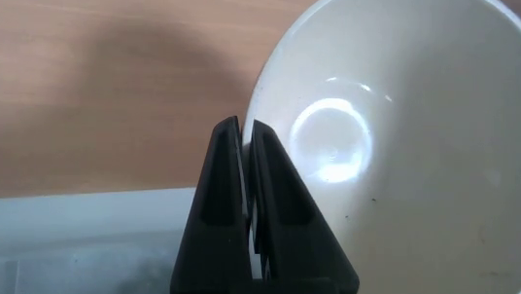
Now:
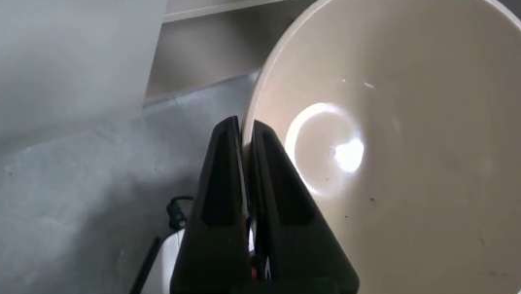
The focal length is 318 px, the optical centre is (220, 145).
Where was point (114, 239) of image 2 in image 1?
out of view
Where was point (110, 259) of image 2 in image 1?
out of view
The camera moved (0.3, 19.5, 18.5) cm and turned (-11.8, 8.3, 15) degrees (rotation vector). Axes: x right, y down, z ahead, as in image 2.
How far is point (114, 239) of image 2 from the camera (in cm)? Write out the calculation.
In image 1: out of view, so can't triangulate
Depth by eye ≈ 71.4 cm
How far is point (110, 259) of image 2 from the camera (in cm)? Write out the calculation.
In image 1: out of view, so can't triangulate
Depth by eye ≈ 70.3 cm
